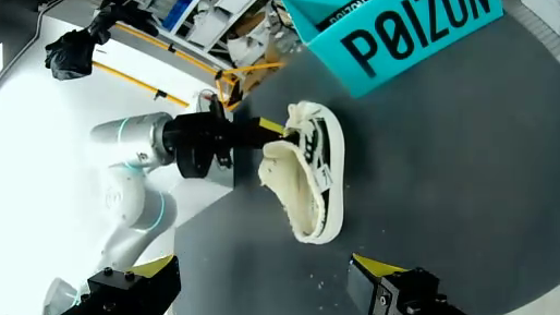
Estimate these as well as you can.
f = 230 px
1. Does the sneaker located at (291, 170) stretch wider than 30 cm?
no
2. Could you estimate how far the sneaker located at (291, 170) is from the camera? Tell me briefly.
Roughly 37 cm from the viewpoint.
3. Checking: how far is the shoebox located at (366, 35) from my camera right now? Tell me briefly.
Roughly 27 cm from the viewpoint.
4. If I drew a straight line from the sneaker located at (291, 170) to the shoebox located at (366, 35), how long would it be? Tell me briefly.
Looks like 25 cm.
